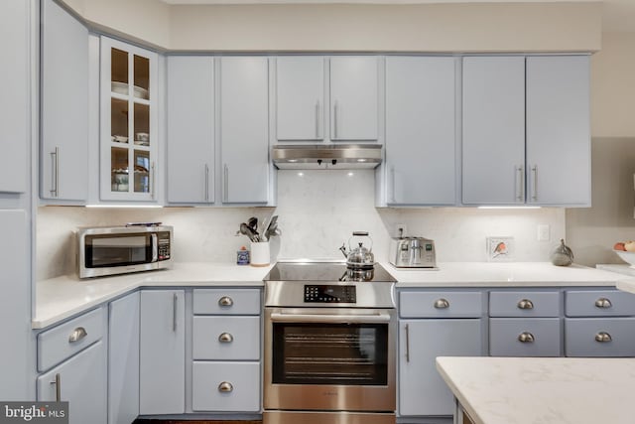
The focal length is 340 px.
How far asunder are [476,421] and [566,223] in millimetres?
2512

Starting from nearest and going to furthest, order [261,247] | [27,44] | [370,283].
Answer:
[27,44] → [370,283] → [261,247]

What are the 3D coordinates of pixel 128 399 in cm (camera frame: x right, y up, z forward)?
(-103, -102, 185)

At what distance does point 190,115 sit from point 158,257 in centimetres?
95

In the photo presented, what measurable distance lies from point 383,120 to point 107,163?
1.72 m

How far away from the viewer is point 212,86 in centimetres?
224

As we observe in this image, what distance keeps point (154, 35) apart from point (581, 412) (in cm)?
260

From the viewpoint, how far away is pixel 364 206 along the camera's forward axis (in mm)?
2564

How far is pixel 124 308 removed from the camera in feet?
5.91

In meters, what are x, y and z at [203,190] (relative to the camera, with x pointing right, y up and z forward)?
(-0.75, 0.14, 2.25)

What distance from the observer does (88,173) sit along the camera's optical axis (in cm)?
193

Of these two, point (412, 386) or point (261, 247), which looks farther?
point (261, 247)

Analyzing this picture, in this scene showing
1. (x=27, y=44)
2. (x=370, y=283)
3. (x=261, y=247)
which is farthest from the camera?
(x=261, y=247)

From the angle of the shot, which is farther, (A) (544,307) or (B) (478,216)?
(B) (478,216)

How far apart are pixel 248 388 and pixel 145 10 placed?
2370 mm

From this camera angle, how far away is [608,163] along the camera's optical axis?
252 cm

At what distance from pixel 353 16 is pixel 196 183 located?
4.94 feet

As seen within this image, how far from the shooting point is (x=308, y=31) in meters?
2.22

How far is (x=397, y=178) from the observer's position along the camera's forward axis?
7.35ft

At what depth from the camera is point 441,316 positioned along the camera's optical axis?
193cm

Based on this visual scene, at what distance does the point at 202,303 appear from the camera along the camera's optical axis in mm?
1949

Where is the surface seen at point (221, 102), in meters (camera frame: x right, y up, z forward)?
(-0.63, 0.72, 2.24)

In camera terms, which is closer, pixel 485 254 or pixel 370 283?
pixel 370 283
